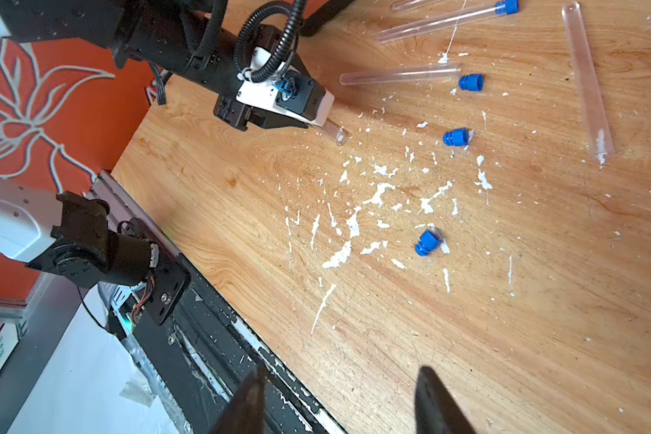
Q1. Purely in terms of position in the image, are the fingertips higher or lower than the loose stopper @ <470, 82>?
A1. lower

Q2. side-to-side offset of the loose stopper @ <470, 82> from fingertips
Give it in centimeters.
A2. right 12.4 centimeters

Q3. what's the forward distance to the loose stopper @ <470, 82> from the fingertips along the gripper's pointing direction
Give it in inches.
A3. 11.6 inches

